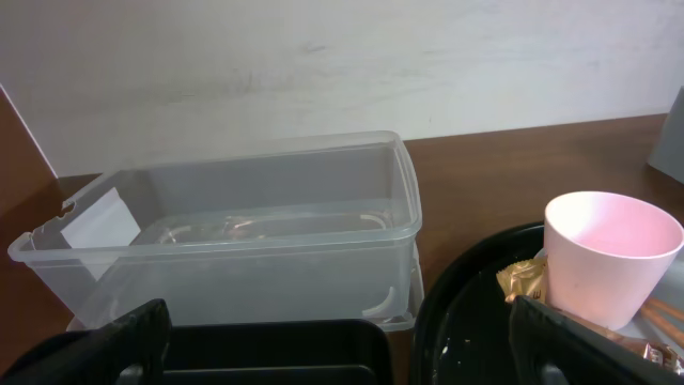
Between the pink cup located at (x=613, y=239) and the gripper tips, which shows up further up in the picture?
the pink cup located at (x=613, y=239)

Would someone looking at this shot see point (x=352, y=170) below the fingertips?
no

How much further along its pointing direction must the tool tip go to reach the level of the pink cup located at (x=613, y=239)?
roughly 14.2 centimeters

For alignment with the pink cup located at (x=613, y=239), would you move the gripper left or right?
right

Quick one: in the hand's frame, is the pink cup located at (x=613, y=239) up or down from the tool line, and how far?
6.9 centimeters down

